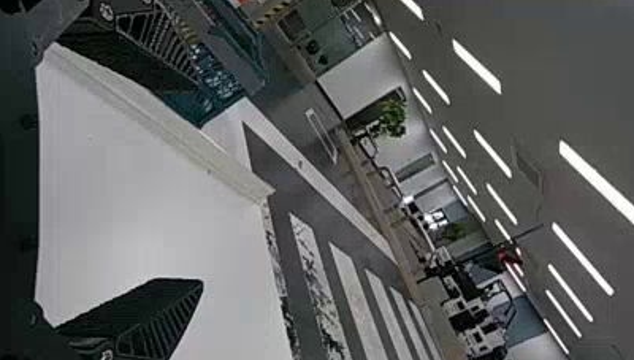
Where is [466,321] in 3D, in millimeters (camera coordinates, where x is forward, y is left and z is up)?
(8051, -3579, -3376)

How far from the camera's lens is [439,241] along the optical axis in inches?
420.02

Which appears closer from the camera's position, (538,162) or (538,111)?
(538,111)

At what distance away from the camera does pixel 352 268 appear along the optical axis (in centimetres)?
373.0

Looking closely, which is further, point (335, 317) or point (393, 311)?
point (393, 311)

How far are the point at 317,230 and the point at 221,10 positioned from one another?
9.383 ft

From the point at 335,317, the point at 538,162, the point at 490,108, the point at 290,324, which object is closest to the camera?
the point at 290,324

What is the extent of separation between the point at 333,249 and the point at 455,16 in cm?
380.8

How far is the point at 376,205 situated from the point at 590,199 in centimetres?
398.1

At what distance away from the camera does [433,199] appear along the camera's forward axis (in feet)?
33.689

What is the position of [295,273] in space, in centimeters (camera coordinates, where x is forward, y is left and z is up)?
(246.4, 15.2, -67.0)

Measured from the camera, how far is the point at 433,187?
1014.9 cm

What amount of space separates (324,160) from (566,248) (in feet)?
14.317

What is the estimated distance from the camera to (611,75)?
2.569 m

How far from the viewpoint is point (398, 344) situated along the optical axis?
372.8 centimetres

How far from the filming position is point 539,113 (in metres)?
4.048

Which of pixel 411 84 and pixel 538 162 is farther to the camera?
pixel 411 84

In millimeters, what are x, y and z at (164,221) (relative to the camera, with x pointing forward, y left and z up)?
(432, 190, -51)

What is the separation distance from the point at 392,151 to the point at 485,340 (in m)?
5.262

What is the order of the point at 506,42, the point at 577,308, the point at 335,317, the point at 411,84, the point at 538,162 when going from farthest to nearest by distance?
1. the point at 411,84
2. the point at 577,308
3. the point at 538,162
4. the point at 506,42
5. the point at 335,317

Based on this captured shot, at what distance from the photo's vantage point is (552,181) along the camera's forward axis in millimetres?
4722

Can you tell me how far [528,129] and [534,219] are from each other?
9.272 feet

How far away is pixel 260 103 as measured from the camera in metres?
4.045
